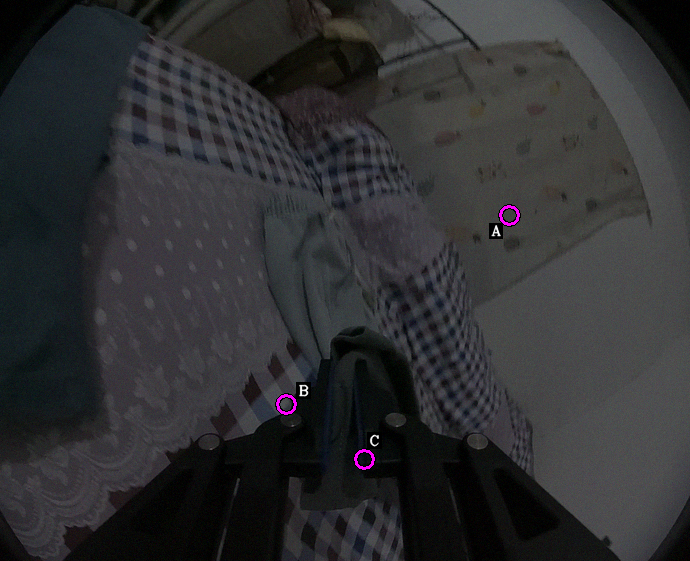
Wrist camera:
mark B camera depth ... 245 mm
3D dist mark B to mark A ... 1241 mm
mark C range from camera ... 65 mm
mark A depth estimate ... 1009 mm
